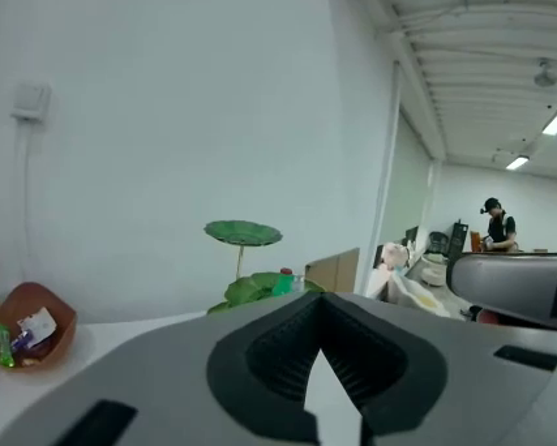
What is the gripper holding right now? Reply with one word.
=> Nothing
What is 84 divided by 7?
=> 12
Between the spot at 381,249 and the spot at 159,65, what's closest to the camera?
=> The spot at 159,65.
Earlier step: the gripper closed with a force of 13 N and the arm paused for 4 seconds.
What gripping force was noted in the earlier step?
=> 13 N
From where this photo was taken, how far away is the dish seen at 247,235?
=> 49.1 cm.
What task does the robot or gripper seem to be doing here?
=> Perhaps tidying or sorting tabletop items
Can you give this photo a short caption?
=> Gripper facing a white-walled tabletop
